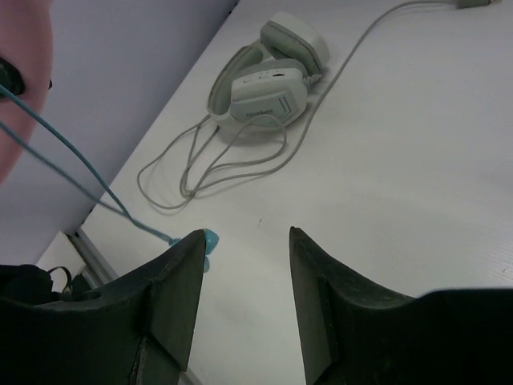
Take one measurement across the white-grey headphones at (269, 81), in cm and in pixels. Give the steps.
Actual size ≈ 18.1 cm
Opposite edges: (224, 128), (317, 33)
Size in pixels = √((317 - 224)² + (128 - 33)²) = 133 px
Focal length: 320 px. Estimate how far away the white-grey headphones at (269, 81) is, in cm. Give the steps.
Distance from the camera = focal length · actual size / size in pixels = 320 · 18.1 / 133 = 43.5 cm
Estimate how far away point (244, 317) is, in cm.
35.2
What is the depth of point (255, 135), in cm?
49.1
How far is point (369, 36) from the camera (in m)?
0.455
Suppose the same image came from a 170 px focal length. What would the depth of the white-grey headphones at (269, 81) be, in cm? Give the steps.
Distance from the camera = focal length · actual size / size in pixels = 170 · 18.1 / 133 = 23.1 cm
